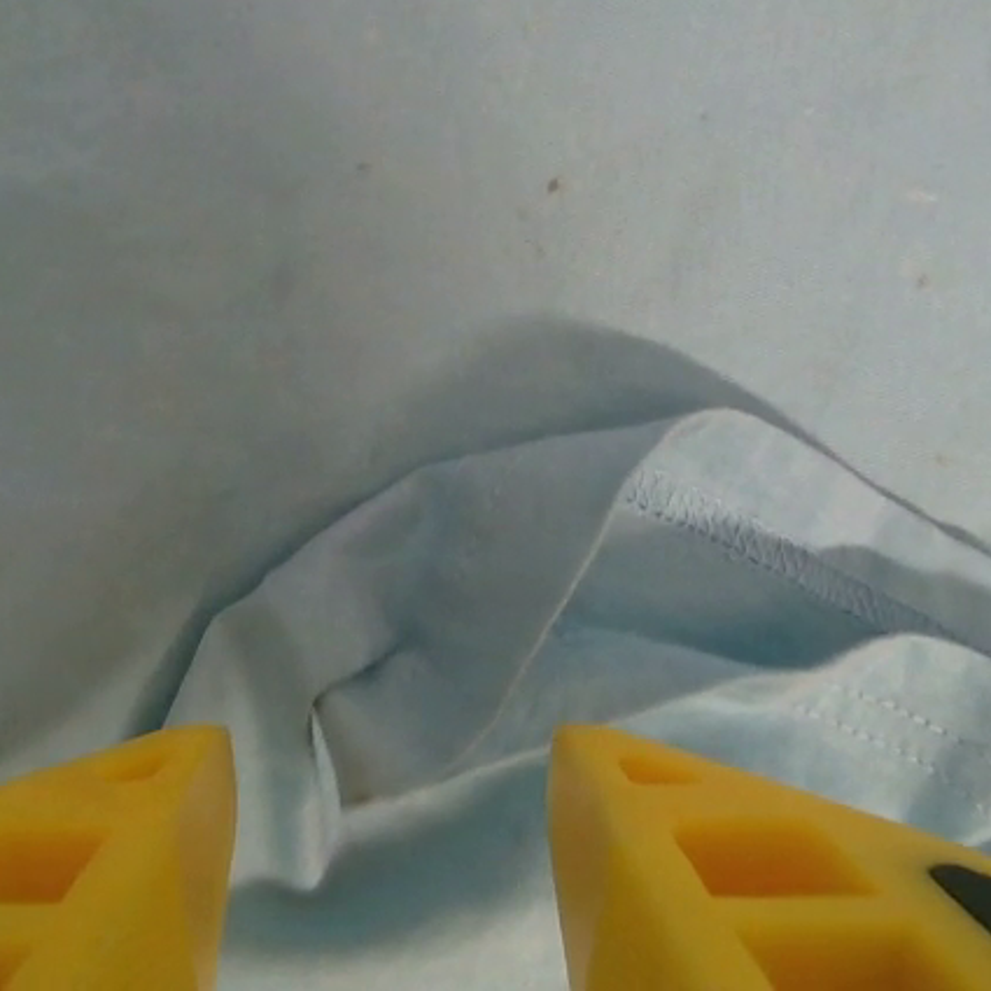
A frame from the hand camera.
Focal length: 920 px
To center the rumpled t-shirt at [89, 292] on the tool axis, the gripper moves 3.6 centimeters left and 3.9 centimeters up.
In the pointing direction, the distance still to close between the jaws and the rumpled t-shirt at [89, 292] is 3.7 centimeters.
